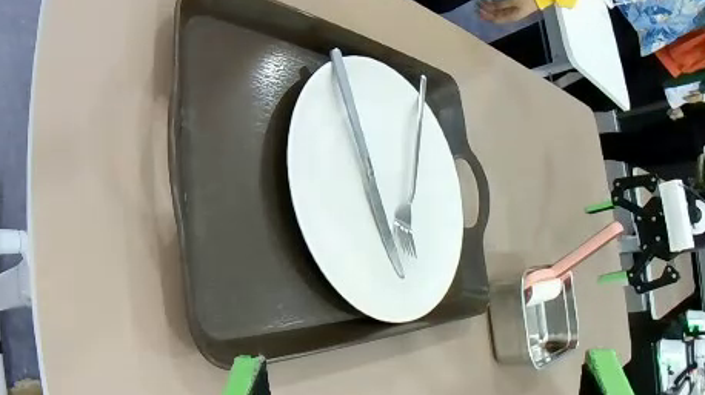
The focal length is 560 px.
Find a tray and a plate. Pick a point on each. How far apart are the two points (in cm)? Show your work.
Tray: at (259, 297), depth ≈ 40.8 cm
Plate: at (331, 208), depth ≈ 46.7 cm
Offset in the image plane ≈ 8.2 cm
Depth offset = 46.7 - 40.8 = 5.9 cm
Distance = √(offset in the image plane² + depth offset²) = √(8.2² + 5.9²) = 10.1 cm
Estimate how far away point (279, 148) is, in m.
0.449
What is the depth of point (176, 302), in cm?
34.9
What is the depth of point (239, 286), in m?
0.394
